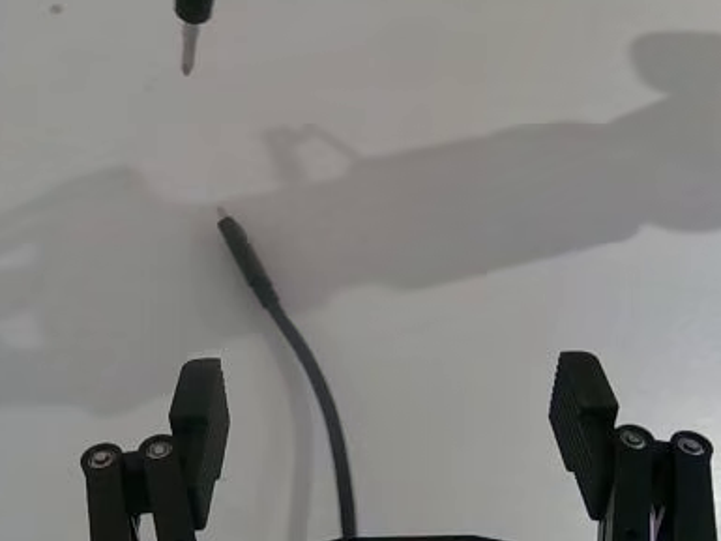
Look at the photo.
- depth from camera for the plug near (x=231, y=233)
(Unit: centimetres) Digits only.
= 36.3
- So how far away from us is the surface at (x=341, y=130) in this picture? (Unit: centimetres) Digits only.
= 41.4
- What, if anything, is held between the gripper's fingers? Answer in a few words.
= Nothing at all
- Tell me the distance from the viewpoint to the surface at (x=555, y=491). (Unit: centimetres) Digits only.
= 30.3
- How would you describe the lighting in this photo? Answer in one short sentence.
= The light is soft and casts large grey shadows across the pale surface.
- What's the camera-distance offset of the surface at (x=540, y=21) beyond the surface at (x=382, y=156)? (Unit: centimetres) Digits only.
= 8.1
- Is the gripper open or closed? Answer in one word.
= Open
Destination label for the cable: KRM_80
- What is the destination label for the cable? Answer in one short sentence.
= The destination label for the cable is KRM_80.
